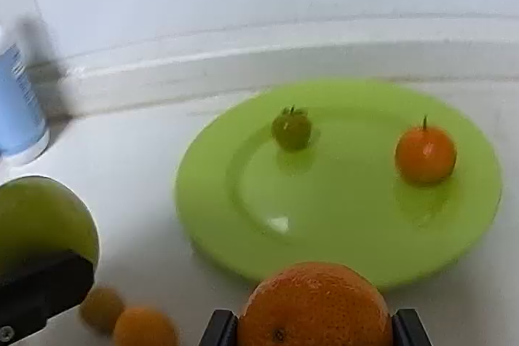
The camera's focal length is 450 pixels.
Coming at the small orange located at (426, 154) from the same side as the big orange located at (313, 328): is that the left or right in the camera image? Left
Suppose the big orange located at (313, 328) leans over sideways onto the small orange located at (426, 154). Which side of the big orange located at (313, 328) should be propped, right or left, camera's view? Right
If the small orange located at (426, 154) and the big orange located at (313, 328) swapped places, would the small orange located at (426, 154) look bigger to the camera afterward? Yes
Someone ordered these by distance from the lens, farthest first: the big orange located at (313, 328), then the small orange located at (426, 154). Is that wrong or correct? Wrong
